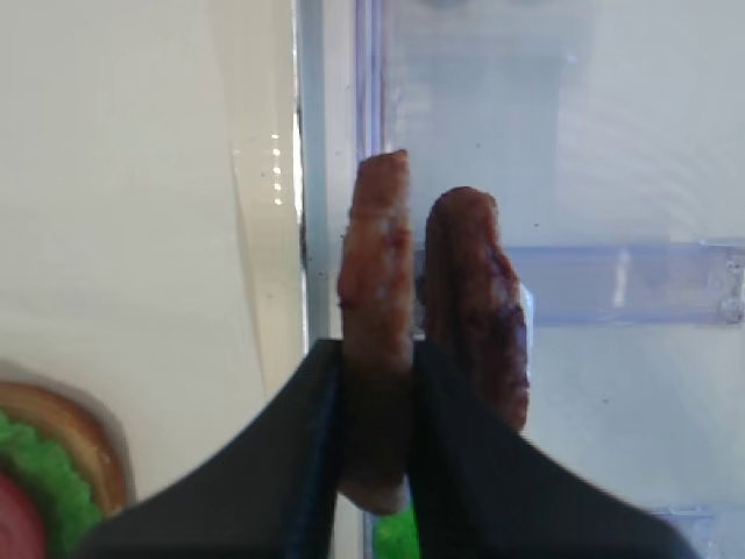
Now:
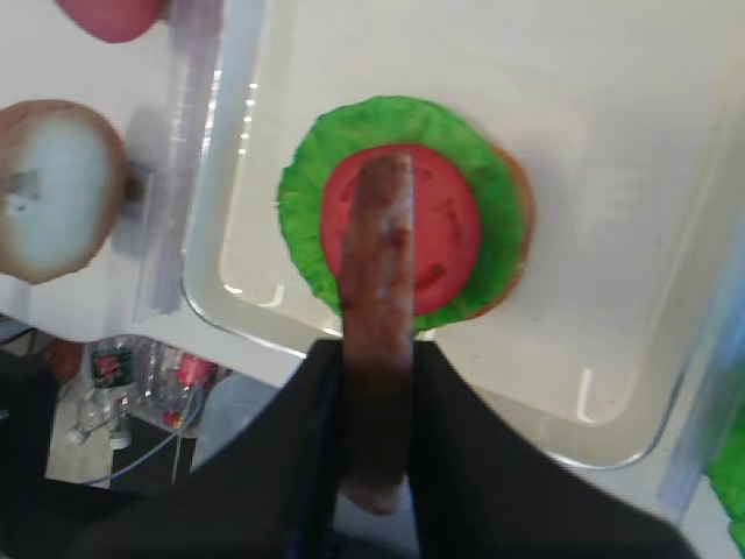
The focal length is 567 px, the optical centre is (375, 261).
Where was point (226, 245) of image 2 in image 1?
out of view
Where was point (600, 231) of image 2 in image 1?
[192, 435]
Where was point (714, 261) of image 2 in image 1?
hidden
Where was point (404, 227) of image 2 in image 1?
moved
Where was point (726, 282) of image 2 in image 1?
hidden
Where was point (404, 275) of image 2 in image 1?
moved
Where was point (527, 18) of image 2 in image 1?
[2, 236]
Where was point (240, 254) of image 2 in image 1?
out of view
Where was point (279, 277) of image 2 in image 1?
out of view
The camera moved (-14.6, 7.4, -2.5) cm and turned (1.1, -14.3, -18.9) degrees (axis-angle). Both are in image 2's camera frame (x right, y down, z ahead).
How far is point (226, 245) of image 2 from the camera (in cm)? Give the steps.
In image 1: out of view, so can't triangulate
Estimated depth ≈ 32.8 cm
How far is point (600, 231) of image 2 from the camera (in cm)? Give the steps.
In image 1: (192, 435)
Lens distortion: small
With the camera's turn undone = (192, 435) rotated by (-1.1, 14.3, 18.9) degrees = (292, 394)
Parallax in x = 292 − 600 = -308 px
Pixels from centre = 292 − 375 = -83 px
Depth = (focal length × move right − pixels from centre × move ahead) ÷ parallax = (567 × (-14.6) − (-83) × (-2.5)) ÷ (-308) = (-8278.2 − 207.5) ÷ (-308) = -8485.7 ÷ (-308) = 27.6 cm
